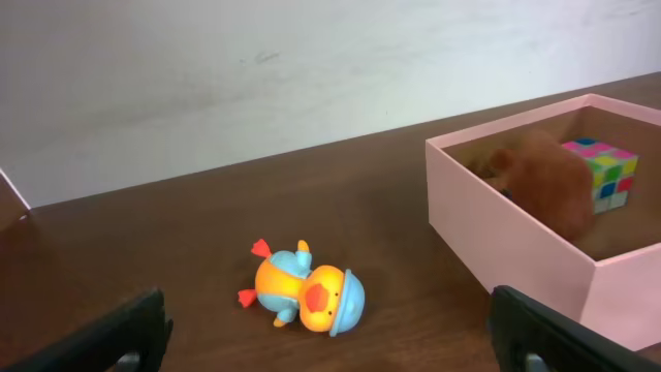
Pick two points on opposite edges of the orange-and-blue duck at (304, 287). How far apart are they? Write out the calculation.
True size ≈ 9.6 cm
Opposite edges: (256, 273), (362, 305)
Size in pixels = sqrt((362 - 256)^2 + (305 - 273)^2) = 111 px
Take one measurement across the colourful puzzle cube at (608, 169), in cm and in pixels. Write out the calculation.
True size ≈ 6.7 cm
Opposite edges: (595, 140), (625, 203)
Size in pixels = sqrt((625 - 595)^2 + (203 - 140)^2) = 70 px
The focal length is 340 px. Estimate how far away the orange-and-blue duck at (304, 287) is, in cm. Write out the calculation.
Distance from the camera = focal length * true size / size in pixels = 340 * 9.6 / 111 = 29.4 cm
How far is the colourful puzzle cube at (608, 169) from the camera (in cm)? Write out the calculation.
Distance from the camera = focal length * true size / size in pixels = 340 * 6.7 / 70 = 32.5 cm
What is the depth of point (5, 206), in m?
0.596
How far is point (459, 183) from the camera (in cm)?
28.5
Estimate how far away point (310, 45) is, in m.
0.543
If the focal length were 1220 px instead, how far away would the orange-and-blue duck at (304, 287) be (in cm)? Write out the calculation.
Distance from the camera = focal length * true size / size in pixels = 1220 * 9.6 / 111 = 105.5 cm
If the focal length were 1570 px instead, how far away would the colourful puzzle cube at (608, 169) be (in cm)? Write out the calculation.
Distance from the camera = focal length * true size / size in pixels = 1570 * 6.7 / 70 = 150.3 cm
